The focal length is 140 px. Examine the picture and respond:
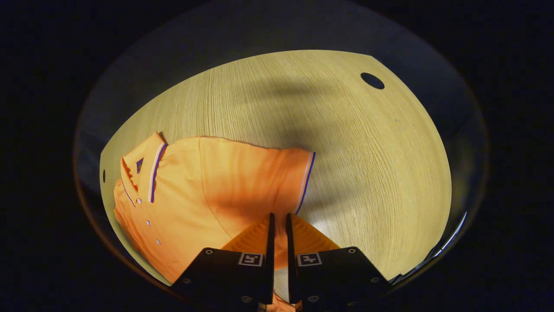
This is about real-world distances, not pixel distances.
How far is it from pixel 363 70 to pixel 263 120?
0.248 m

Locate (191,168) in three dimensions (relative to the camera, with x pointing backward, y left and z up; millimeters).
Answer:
(-149, 107, -13)

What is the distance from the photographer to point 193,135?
163mm

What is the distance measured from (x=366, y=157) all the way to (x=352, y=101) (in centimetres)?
9.6

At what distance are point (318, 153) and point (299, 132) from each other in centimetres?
3.5

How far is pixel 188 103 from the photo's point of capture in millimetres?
178

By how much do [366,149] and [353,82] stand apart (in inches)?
5.51

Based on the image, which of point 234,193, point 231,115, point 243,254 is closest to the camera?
point 243,254

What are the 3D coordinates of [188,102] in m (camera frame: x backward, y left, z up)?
(-0.178, 0.150, 0.108)

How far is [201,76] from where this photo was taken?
19.2 cm

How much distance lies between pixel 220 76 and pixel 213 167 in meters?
0.180

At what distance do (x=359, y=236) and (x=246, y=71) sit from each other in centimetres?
32.0

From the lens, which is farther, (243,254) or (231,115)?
(231,115)

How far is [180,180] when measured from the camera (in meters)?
0.147

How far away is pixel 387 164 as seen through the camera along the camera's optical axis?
5.58 inches

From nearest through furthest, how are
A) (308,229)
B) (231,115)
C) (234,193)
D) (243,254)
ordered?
(243,254)
(308,229)
(234,193)
(231,115)

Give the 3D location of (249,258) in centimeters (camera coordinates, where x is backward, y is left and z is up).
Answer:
(-6.0, 1.6, -6.6)

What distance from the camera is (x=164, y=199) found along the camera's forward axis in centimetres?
14.1

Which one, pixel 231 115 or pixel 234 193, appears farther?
pixel 231 115

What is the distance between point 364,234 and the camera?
0.404 feet

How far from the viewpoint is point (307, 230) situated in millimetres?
105

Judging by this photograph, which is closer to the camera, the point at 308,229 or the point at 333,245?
the point at 333,245

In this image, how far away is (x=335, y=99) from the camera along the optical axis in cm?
16.7
